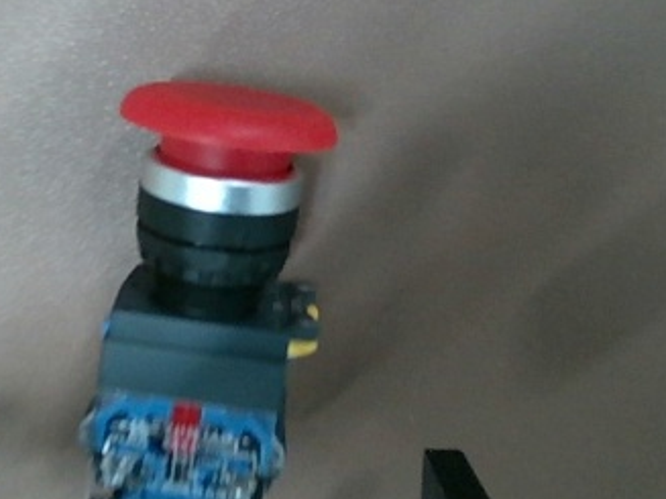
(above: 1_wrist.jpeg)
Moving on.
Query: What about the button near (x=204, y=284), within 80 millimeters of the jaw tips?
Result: Yep
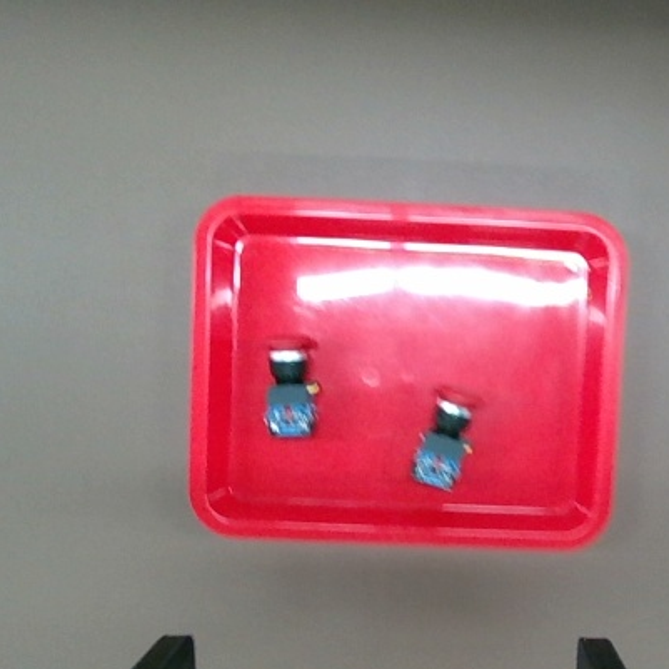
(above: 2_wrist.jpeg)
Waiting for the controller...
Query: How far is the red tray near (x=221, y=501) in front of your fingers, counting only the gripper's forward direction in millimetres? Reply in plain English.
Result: 349 millimeters from the fingertips.
